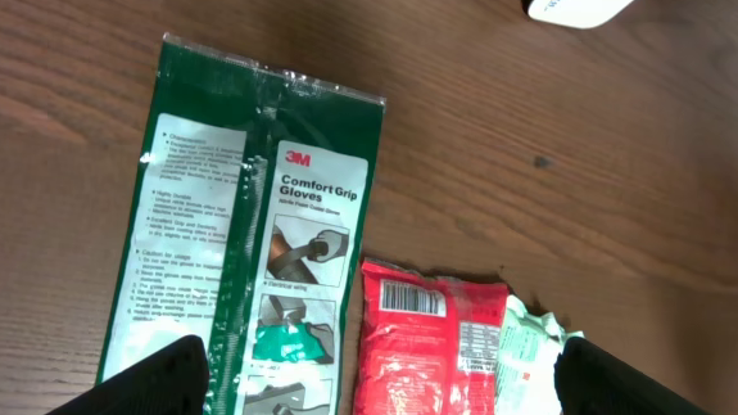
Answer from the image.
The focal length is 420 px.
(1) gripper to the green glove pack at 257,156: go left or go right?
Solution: left
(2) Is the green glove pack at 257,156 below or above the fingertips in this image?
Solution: above
